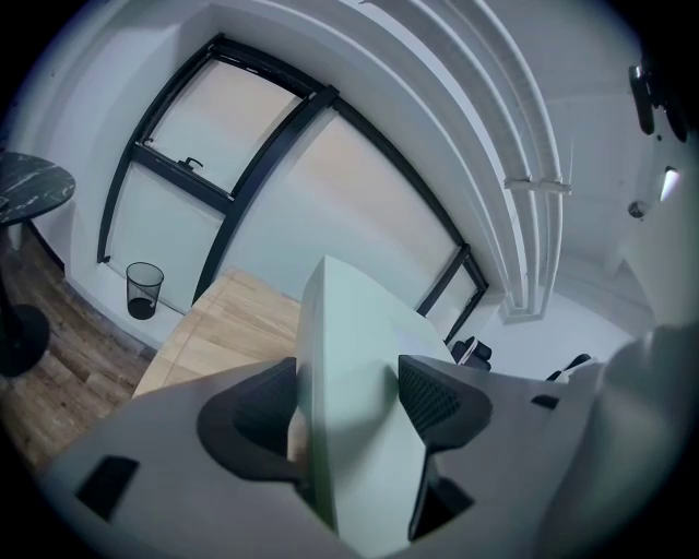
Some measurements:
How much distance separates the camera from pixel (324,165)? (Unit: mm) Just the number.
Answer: 830
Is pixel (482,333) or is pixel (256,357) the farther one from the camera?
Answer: pixel (482,333)
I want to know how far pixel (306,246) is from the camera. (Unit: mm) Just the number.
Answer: 966
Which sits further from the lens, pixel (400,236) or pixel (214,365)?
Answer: pixel (400,236)
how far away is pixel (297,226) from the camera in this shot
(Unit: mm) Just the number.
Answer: 908
